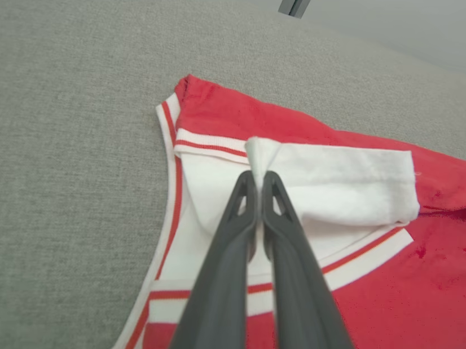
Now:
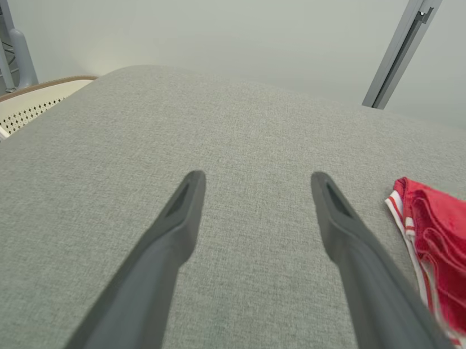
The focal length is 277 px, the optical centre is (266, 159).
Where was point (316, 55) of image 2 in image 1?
out of view
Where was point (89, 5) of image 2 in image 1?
out of view
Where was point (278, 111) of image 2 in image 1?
[161, 15]
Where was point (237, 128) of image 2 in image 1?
[93, 41]
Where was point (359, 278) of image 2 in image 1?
on the gripper
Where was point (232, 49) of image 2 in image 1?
out of view
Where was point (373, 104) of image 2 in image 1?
[291, 10]
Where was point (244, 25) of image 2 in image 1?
out of view
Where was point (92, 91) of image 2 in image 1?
out of view
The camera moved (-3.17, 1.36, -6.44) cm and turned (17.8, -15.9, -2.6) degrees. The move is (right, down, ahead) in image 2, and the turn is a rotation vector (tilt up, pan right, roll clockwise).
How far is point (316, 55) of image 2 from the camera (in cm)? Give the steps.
Match in image 1: out of view, so can't triangulate
Depth: about 70.1 cm
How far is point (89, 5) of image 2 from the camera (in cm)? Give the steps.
Match in image 1: out of view, so can't triangulate
Depth: about 69.5 cm
